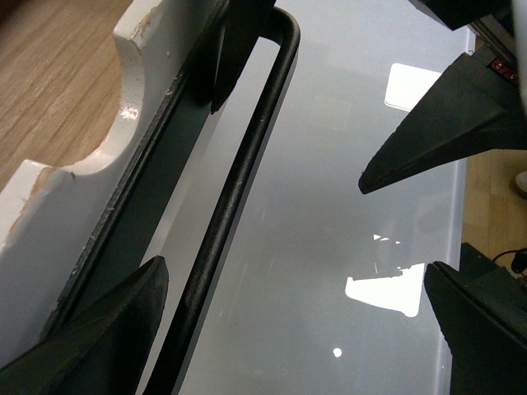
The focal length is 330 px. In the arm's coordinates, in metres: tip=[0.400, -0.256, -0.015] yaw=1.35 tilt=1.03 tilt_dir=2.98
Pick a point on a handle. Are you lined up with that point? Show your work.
Handle: pixel (239, 181)
Spot straight below the gripper: (289, 334)
Offset right in the image ≈ -0.016 m
Offset up in the image ≈ 0.024 m
Image right, in the arm's axes = (cos(yaw), sin(yaw)) = (cos(1.35), sin(1.35)) = (0.219, 0.976)
Image up, in the arm's axes = (-sin(yaw), cos(yaw)) = (-0.976, 0.219)
Move = offset right · image right + offset up · image up = -0.016 · (0.219, 0.976) + 0.024 · (-0.976, 0.219) = (-0.027, -0.010) m
New position = tip + move = (0.400, -0.256) + (-0.027, -0.010) = (0.373, -0.266) m
Length of the move = √((-0.027)² + (-0.010)²) = 0.029 m
Lined up (within 0.02 m)? 0.029 ≥ 0.02, so no
